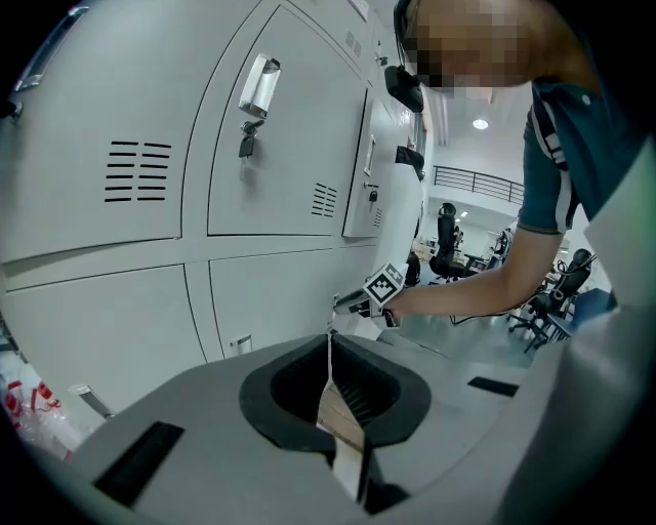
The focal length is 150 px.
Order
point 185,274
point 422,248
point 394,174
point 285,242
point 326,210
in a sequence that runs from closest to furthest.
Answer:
point 185,274 < point 285,242 < point 326,210 < point 394,174 < point 422,248

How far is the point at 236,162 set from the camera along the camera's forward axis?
0.149 meters

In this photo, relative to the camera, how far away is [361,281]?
23.44 inches

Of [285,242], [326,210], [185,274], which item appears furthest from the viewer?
[326,210]

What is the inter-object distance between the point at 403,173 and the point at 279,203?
0.621m

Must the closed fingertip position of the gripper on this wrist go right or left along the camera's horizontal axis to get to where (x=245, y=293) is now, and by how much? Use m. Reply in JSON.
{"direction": "left", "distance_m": 0.132}

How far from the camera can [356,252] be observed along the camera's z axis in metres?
0.475

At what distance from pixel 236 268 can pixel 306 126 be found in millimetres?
245

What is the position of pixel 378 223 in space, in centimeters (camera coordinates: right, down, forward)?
(18.3, -13.7, 53.8)

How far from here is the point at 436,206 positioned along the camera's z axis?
5.088m

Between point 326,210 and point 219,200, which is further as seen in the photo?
point 326,210

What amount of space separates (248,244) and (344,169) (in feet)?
0.847

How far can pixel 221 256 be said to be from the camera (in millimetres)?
171

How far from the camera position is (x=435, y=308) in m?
0.298

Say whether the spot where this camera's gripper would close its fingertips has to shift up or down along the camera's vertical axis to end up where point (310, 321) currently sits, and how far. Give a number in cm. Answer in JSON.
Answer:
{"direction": "down", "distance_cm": 10.6}

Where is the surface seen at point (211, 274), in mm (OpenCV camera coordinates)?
(-145, 17, 165)

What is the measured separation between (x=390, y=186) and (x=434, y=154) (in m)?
6.681

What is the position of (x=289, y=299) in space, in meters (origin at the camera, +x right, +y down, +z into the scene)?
(-0.078, 0.079, 0.298)

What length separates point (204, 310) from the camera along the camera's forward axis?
16.5 cm

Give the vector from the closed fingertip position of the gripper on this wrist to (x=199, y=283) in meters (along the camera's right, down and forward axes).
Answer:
(-0.164, -0.026, 0.045)

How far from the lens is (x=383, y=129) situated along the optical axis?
38.8 cm

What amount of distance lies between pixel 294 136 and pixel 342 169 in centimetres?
14.0

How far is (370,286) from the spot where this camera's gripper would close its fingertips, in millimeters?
237

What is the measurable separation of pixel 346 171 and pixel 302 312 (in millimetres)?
339

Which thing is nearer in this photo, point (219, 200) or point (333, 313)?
point (219, 200)

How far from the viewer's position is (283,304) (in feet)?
0.943

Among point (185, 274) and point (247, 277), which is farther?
point (247, 277)
